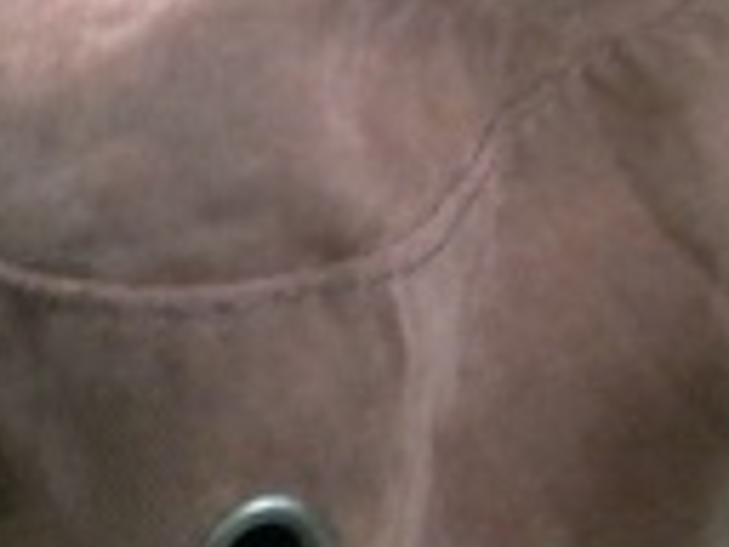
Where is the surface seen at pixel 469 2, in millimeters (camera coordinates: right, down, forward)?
(8, -20, 92)

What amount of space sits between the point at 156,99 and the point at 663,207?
0.05 m

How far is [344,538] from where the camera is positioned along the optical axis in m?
0.08

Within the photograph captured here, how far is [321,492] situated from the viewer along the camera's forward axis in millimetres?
74

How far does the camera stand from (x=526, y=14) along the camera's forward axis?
0.10 meters

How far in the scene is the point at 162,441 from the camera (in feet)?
0.23

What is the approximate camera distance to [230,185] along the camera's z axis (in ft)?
0.25

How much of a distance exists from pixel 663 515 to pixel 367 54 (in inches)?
1.97

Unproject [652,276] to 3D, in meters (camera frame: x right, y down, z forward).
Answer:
(0.025, 0.000, 0.111)

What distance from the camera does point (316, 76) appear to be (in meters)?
0.08

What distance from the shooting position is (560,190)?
10.9 centimetres

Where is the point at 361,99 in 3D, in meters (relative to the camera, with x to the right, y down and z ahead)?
(0.000, -0.012, 0.081)

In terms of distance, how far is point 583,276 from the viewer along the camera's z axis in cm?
10.9

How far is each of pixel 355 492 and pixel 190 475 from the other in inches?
0.53

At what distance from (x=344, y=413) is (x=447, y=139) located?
0.02m

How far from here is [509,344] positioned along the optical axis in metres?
0.10
